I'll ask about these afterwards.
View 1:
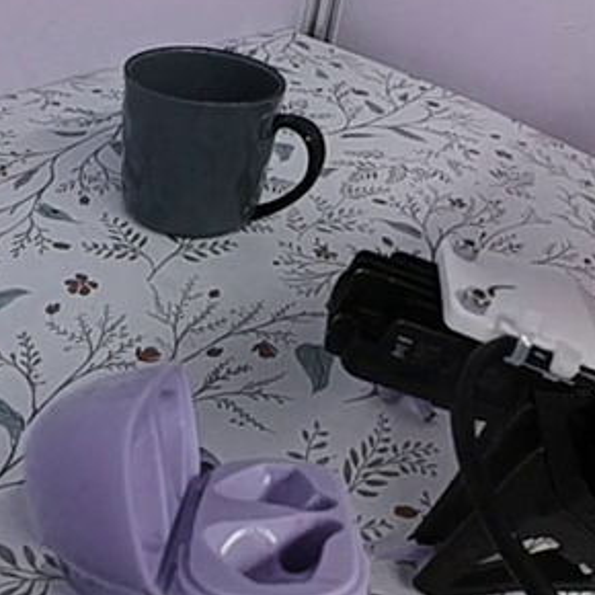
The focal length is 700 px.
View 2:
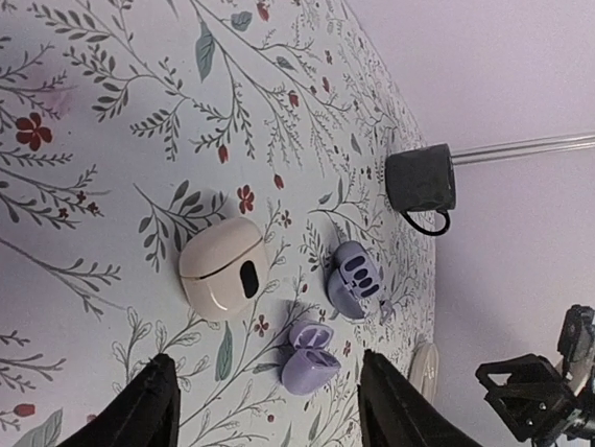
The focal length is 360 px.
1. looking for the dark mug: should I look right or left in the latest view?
Right.
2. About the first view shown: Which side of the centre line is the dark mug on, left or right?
Left.
